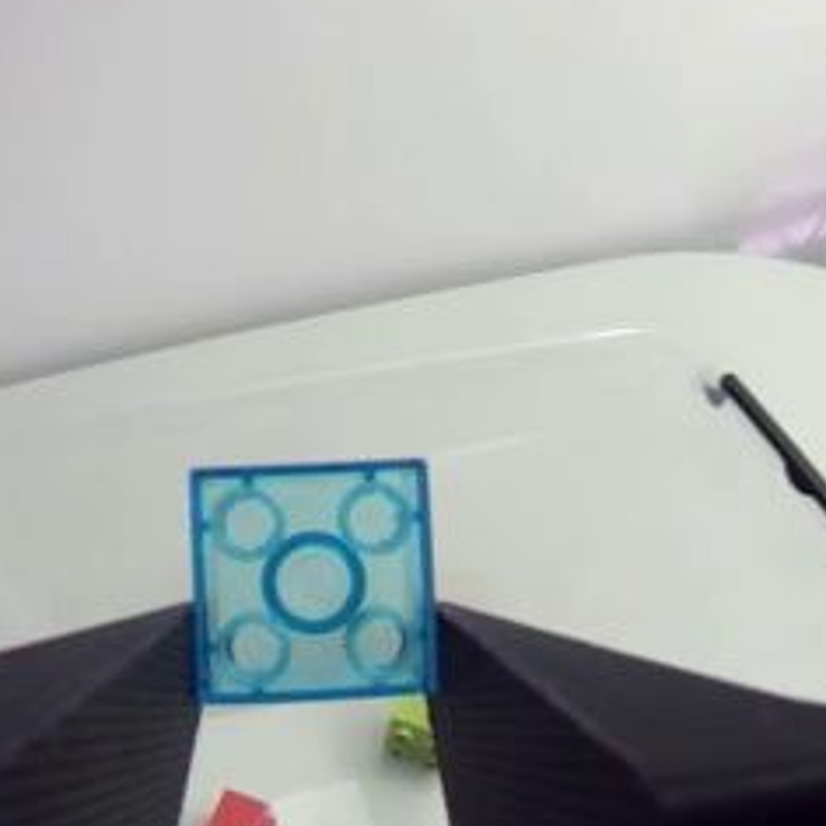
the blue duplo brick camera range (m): 0.101
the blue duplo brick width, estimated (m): 0.032
